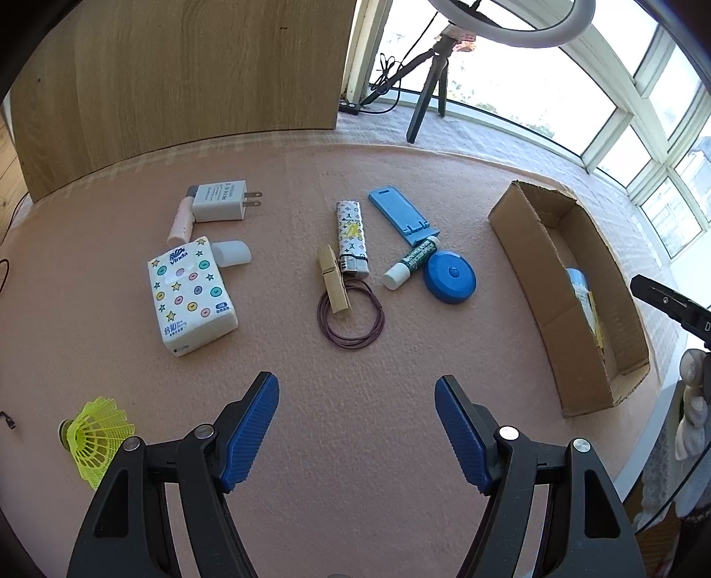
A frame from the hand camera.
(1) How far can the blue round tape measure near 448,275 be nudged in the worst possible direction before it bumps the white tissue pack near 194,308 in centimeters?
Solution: 15 centimeters.
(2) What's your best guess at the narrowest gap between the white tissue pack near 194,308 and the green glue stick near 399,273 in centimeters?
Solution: 12 centimeters.
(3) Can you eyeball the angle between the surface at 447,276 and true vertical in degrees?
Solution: 89 deg.
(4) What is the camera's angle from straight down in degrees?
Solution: 32 deg.
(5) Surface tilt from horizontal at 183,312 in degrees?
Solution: 2 deg.
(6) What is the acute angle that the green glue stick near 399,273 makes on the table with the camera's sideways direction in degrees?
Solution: 47 deg.
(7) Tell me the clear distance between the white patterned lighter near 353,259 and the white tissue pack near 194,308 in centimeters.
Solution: 9 centimeters.
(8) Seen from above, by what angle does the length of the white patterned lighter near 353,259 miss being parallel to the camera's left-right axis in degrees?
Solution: 85 deg.
